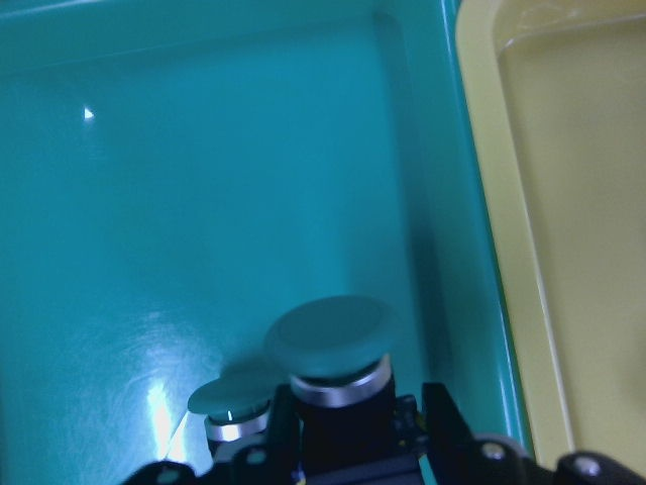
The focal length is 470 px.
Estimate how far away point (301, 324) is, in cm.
15.1
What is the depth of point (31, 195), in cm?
22.3
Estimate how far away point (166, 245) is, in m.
0.22
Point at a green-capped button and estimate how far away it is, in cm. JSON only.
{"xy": [330, 337], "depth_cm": 14.0}
